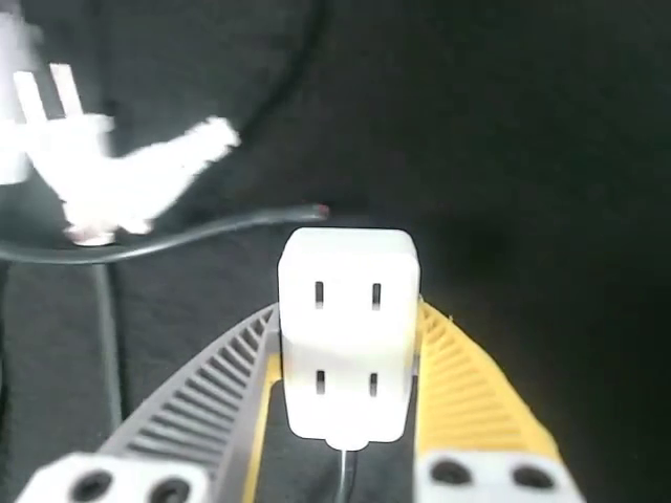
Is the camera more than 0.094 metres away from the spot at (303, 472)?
Yes.
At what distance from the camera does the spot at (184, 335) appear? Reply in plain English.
Its depth is about 0.154 metres.
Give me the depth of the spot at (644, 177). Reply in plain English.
0.125 metres.
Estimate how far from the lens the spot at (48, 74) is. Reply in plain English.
The depth is 0.146 metres.
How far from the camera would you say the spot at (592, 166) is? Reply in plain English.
It's 0.127 metres away.
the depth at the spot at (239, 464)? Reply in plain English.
I'd say 0.082 metres.
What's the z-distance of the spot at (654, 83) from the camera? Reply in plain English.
About 0.121 metres from the camera.
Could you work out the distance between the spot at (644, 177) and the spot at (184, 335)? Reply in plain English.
Looks like 0.140 metres.
